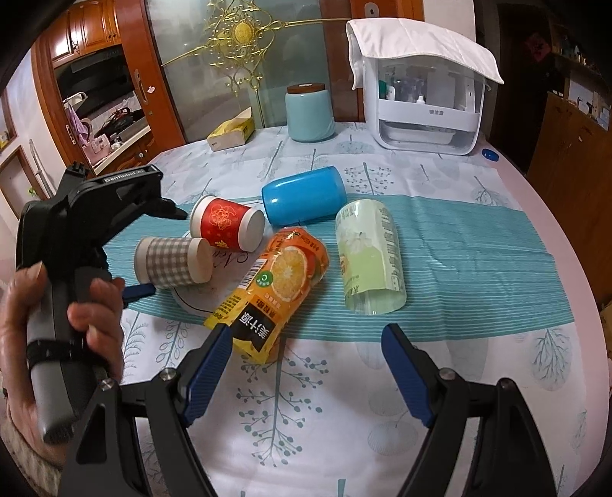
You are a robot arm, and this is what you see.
Question: A guess about which side of the checkered cup @ (x=166, y=263) the smooth blue cup @ (x=302, y=197) is on turned out incorrect. Which side was guessed, left or right?
Answer: left

Question: To carry something from the smooth blue cup @ (x=302, y=197) over to the checkered cup @ (x=166, y=263), which direction in the camera image does the arm travel, right or left?
Answer: left

